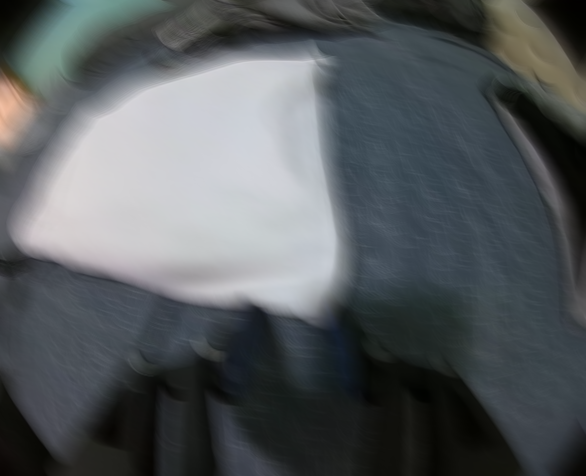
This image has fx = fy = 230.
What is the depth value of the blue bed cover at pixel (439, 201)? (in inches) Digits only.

4.9

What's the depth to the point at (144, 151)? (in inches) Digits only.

6.4

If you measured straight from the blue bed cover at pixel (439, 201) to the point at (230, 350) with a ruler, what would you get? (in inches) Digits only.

5.8

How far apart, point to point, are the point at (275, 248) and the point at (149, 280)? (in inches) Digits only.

3.3

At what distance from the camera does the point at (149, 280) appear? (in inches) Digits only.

4.8

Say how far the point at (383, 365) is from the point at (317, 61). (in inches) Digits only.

10.5

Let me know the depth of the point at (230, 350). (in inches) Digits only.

2.8

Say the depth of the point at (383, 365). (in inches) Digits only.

2.4

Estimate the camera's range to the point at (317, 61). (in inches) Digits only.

7.0

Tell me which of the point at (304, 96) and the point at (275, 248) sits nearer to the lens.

point at (275, 248)

